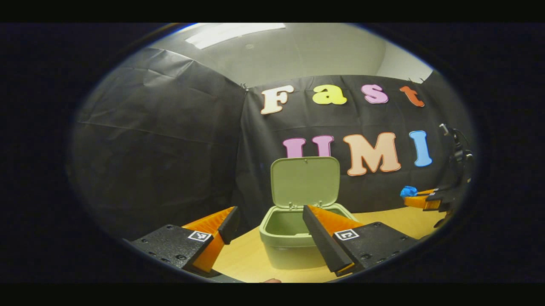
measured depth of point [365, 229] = 6.4 cm.
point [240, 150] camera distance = 102.0 cm.
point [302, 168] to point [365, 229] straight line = 31.0 cm.
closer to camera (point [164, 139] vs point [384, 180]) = Point [164, 139].
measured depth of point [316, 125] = 82.0 cm.
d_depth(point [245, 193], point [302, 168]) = 63.4 cm.
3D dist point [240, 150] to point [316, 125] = 59.3 cm.
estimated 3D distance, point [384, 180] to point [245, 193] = 100.4 cm.
